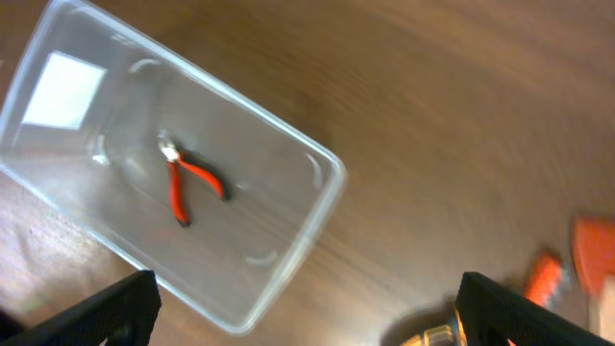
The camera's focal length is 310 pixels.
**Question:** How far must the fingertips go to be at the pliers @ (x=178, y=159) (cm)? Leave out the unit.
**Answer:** 33.0

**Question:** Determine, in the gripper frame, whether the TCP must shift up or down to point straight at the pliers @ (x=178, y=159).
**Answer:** down

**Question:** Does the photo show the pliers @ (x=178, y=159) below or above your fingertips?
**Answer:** above

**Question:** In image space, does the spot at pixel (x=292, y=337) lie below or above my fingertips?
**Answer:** below

